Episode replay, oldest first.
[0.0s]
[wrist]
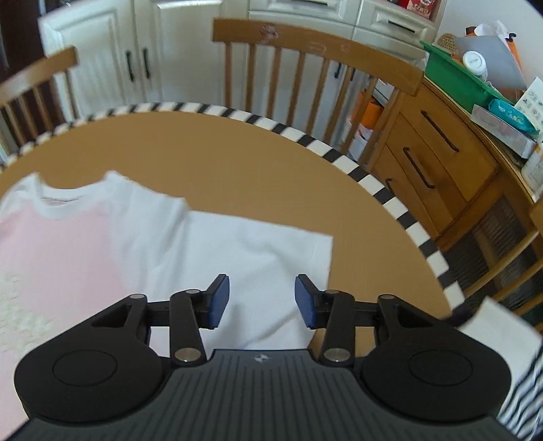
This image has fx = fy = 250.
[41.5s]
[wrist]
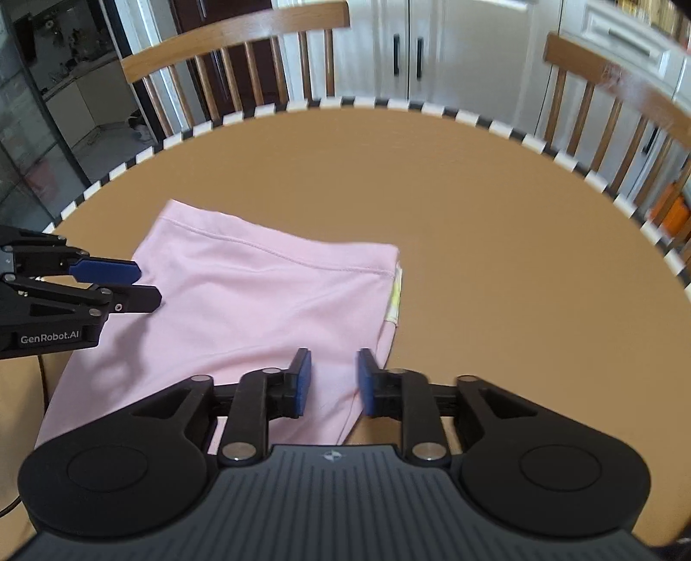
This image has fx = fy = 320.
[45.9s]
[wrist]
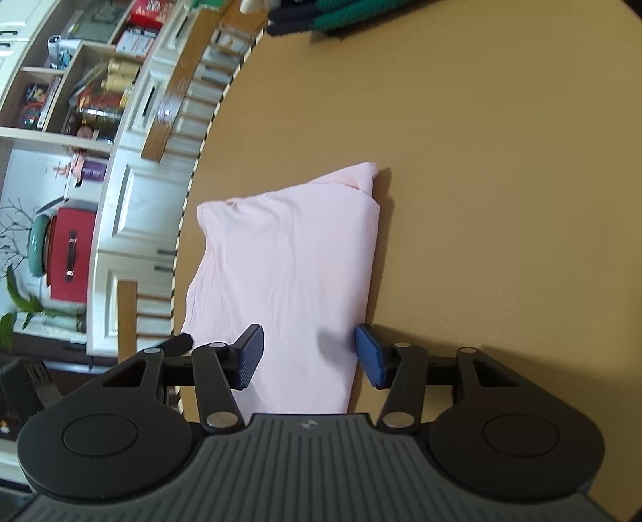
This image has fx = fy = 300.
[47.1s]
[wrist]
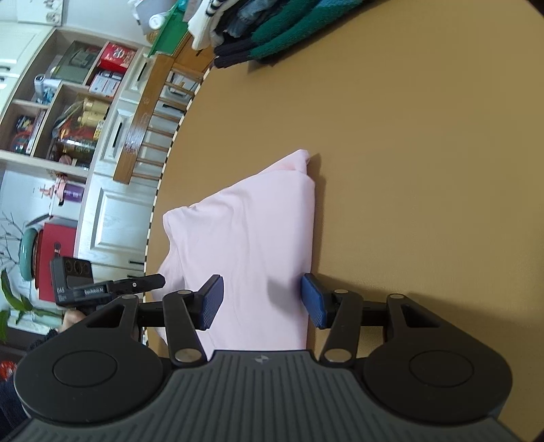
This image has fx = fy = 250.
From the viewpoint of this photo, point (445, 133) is 4.0 inches away.
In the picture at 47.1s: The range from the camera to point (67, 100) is 41.0 inches.
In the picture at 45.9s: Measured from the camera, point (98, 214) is 39.5 inches away.
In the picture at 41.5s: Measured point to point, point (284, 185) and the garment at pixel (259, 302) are 5.3 inches apart.
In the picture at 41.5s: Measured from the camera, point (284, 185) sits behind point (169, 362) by 4.1 inches.
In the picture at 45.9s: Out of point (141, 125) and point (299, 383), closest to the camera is point (299, 383).
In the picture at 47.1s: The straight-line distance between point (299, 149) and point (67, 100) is 65.6 inches.
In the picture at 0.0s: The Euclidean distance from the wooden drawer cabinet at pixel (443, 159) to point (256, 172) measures 23.2 inches.
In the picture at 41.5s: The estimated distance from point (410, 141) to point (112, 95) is 123.2 inches.
